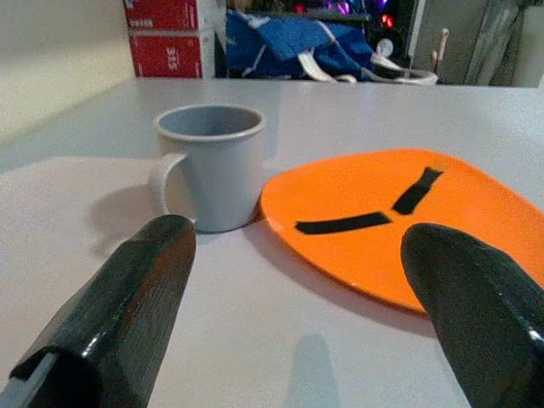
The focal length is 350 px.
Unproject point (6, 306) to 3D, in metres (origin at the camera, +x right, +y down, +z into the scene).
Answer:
(-0.156, 0.059, 0.199)

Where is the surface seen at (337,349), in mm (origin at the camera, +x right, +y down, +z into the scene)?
(33, 76, 179)

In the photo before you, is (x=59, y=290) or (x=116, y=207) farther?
(x=116, y=207)

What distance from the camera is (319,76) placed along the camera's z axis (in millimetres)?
818

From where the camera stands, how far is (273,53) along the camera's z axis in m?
0.811

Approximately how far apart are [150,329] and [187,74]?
790 millimetres

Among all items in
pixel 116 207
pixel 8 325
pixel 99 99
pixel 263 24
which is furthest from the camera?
pixel 263 24

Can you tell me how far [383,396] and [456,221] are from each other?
18.1cm

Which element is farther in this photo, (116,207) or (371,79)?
(371,79)

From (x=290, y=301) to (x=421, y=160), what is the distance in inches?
9.54

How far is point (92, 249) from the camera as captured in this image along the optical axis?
0.243 meters

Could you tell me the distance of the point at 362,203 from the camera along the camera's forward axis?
0.308 metres

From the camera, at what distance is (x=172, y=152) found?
23.4cm

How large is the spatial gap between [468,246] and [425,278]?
1.7cm

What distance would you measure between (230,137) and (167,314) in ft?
0.534

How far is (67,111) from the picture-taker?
0.544m

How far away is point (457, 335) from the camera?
0.077 metres

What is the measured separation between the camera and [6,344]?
17.8 cm

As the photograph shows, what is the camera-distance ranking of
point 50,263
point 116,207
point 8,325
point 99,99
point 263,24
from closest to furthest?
point 8,325 → point 50,263 → point 116,207 → point 99,99 → point 263,24

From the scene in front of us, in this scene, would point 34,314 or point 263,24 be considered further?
point 263,24

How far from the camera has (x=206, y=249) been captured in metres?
0.247

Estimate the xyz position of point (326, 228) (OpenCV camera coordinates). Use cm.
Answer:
(4.1, 1.9, 27.2)
